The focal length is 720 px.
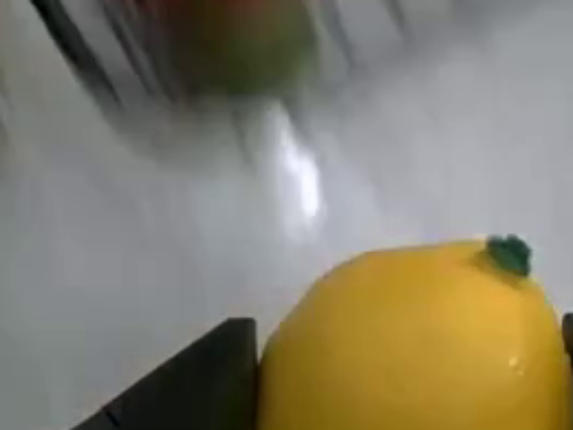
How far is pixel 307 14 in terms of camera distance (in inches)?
10.16

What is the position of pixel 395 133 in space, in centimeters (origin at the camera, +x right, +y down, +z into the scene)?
(4.0, -3.0, 26.1)

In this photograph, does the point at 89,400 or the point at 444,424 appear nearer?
the point at 444,424

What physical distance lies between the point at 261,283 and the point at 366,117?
2.81 inches

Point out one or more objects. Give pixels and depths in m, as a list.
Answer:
- yellow lemon (411, 424): 0.083 m

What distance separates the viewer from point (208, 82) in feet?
0.846

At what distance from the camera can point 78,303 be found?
253 mm

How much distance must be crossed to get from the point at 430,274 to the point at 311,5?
0.614ft

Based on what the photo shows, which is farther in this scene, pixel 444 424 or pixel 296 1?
pixel 296 1

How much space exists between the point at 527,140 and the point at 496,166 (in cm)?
1.6

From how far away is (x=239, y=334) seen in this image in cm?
9.8

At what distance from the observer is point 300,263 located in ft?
0.847

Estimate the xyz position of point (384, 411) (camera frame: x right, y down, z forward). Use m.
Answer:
(0.012, 0.023, 0.084)

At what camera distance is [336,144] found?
25.9cm

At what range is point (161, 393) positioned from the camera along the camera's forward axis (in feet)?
0.259

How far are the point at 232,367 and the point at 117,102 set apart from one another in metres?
0.186

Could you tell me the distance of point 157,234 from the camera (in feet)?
0.837
